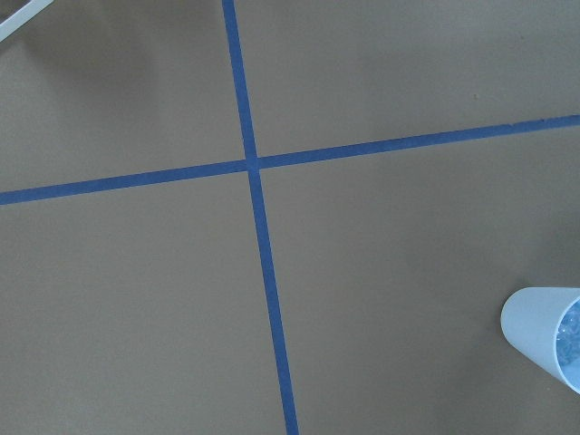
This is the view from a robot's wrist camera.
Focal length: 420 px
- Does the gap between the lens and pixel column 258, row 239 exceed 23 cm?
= Yes.
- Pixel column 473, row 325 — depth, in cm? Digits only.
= 37.2
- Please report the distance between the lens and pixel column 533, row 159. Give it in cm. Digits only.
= 37.9
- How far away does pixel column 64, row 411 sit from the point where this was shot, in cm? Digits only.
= 34.2
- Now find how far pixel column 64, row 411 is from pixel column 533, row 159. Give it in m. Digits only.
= 0.456
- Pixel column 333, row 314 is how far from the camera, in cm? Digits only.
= 36.2
